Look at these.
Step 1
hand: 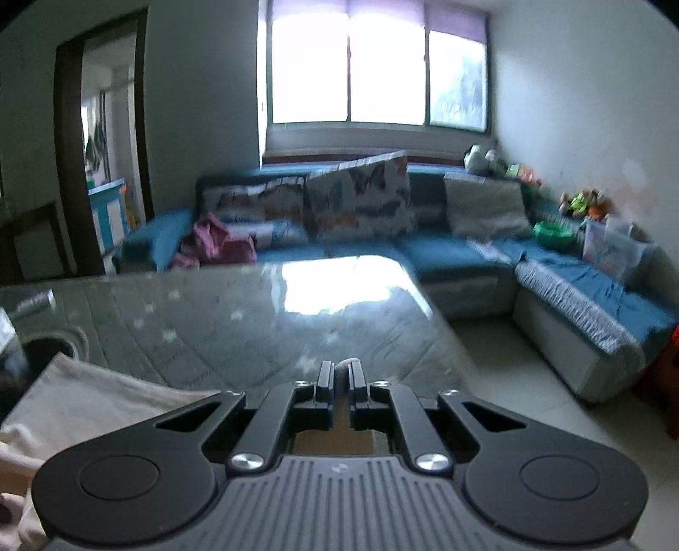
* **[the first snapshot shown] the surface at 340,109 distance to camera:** 7.8 feet
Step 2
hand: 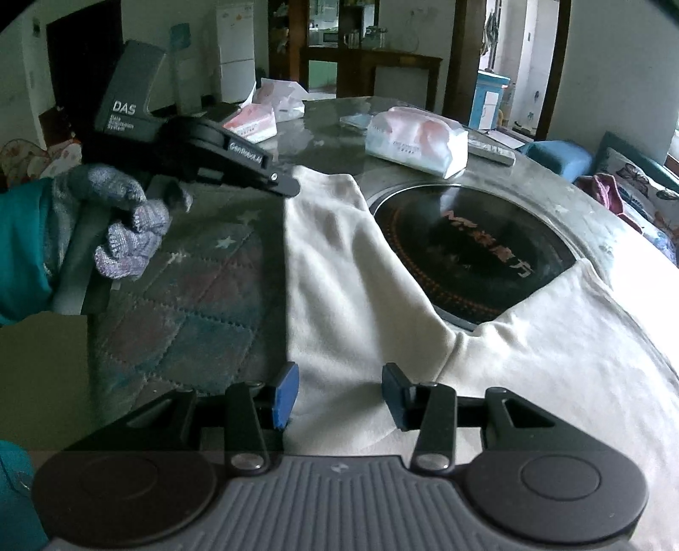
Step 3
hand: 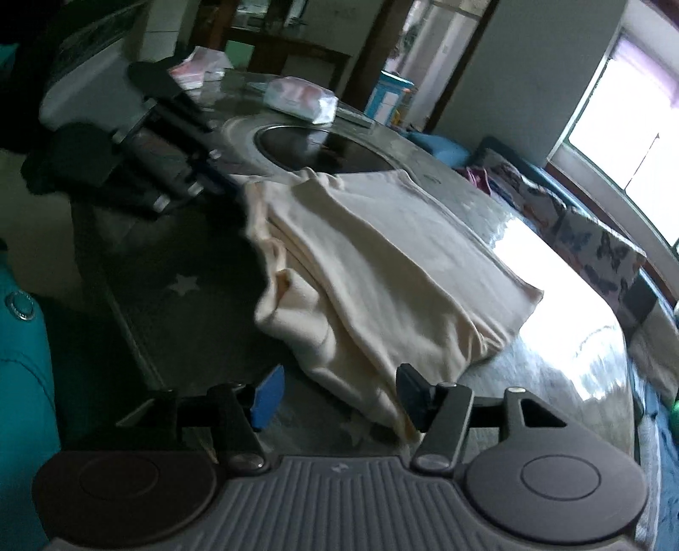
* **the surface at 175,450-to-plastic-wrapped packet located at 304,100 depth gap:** 1.5 feet
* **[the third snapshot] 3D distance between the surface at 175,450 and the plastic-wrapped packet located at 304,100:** 1.9 feet
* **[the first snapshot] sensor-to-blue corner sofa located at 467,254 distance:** 5.0 feet
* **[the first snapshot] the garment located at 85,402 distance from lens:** 0.8 feet
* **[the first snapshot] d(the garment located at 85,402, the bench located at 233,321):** 0.7 feet
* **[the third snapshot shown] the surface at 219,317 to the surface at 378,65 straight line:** 9.0 feet
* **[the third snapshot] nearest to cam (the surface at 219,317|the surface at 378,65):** the surface at 219,317
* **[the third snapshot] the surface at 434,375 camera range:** 0.7 feet
